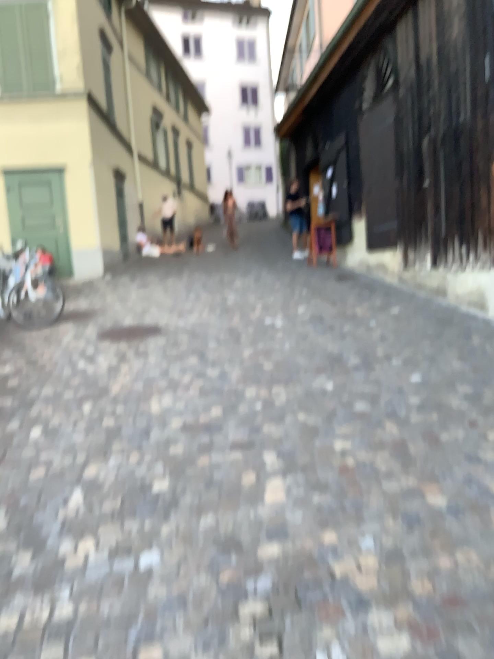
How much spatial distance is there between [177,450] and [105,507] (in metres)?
0.68

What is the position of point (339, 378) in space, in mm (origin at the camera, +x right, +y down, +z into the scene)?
(751, 450, 4477)

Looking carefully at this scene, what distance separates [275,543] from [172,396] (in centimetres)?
212

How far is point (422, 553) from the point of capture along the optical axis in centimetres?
216

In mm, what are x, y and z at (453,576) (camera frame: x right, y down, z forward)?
(748, 919, 2018)

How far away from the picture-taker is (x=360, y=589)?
77.9 inches

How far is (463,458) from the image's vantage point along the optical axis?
2945 millimetres

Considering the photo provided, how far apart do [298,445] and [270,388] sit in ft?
3.62

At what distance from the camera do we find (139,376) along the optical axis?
485 cm

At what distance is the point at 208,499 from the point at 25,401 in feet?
7.33

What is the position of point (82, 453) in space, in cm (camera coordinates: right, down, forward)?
(-97, 77, 331)

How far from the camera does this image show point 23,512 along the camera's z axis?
2.68 metres

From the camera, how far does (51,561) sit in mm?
2283

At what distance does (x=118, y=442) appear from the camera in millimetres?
3432

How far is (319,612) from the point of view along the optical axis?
6.16 feet

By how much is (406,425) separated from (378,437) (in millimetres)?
273

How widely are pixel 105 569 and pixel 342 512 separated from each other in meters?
1.03

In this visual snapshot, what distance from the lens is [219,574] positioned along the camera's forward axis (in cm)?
212
